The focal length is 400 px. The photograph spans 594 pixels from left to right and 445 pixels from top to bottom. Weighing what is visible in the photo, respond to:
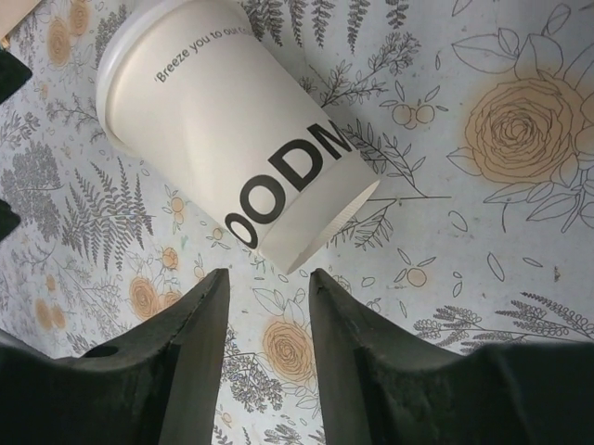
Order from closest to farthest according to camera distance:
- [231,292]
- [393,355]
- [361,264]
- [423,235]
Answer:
[393,355], [423,235], [361,264], [231,292]

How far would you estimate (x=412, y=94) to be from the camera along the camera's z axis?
0.607 ft

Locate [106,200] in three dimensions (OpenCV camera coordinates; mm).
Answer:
(-165, -19, 337)

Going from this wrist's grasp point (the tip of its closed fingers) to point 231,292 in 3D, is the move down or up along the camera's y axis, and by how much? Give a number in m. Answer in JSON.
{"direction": "down", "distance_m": 0.027}

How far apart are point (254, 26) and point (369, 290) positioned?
0.523 feet

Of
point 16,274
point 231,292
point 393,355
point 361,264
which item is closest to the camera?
point 393,355

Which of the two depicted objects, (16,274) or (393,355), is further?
(16,274)

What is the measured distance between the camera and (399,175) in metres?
0.194

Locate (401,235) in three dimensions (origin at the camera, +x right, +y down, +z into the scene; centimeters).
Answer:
(5.0, 0.6, 19.8)

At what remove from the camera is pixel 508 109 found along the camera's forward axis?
0.166 meters

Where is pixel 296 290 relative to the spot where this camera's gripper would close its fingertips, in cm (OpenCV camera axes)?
(1.0, 2.1, 9.0)

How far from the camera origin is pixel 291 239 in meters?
0.157

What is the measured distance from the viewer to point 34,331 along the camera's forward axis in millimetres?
475

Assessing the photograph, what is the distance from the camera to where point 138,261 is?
0.324 metres

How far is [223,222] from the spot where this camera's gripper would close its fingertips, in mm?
38

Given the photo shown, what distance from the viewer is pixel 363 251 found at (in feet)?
0.693

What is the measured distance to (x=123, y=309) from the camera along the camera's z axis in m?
0.350

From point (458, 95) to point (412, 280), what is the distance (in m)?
0.086

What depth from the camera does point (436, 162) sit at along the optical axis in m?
0.184

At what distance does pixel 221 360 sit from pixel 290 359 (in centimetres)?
12.8

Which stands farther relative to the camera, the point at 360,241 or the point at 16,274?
the point at 16,274

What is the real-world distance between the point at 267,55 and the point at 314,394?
0.632ft

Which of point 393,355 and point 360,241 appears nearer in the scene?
point 393,355

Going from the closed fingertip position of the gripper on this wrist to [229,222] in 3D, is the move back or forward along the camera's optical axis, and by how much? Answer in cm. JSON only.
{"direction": "forward", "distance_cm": 2.0}

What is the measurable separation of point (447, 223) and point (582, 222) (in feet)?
0.160

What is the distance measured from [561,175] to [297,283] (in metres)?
0.138

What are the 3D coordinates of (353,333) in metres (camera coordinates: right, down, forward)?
(0.012, 0.024, 0.088)
